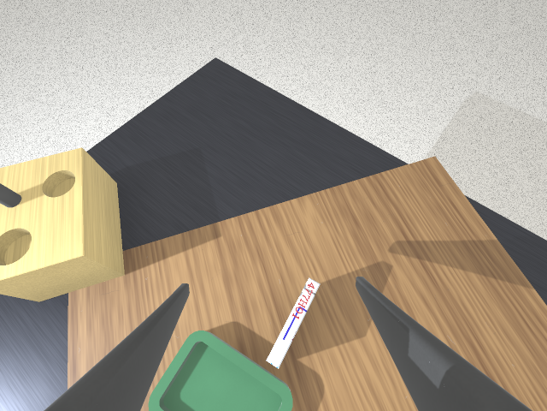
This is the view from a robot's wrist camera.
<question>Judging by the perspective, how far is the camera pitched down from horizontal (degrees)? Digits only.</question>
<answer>63</answer>
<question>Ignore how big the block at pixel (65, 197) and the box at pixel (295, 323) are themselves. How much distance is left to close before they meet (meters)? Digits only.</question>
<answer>0.143</answer>
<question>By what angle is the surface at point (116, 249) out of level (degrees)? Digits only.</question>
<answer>90</answer>
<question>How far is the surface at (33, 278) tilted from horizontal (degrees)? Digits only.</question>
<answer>90</answer>
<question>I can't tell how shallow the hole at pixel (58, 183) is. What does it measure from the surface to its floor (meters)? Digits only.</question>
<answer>0.012</answer>
